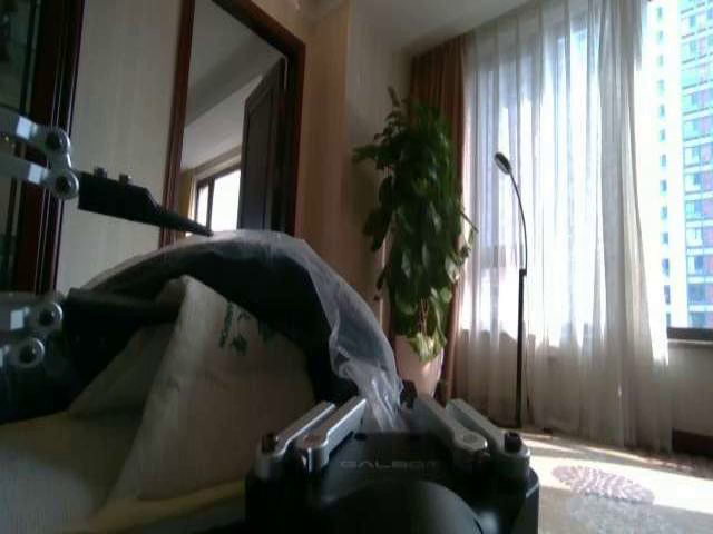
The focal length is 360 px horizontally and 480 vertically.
Q: Checking: how far is the trash bin at (256, 279) from my camera right now, in feet?
A: 0.7
Q: is the spot at pixel (300, 121) behind the spot at pixel (598, 188) depth-wise
True or false?
A: True.
Q: Depth of the spot at pixel (456, 142) from the viewer, in feet?
A: 9.7
Q: Quick check: how far is the spot at pixel (696, 39) from the spot at pixel (598, 188), in feet?
A: 2.9
Q: Is it the case that the spot at pixel (442, 36) lies farther from the camera than the spot at pixel (696, 39)? True or false?
A: True.
Q: 5 ft — is the spot at pixel (517, 132) closer than that to the camera? True or false?
A: False.
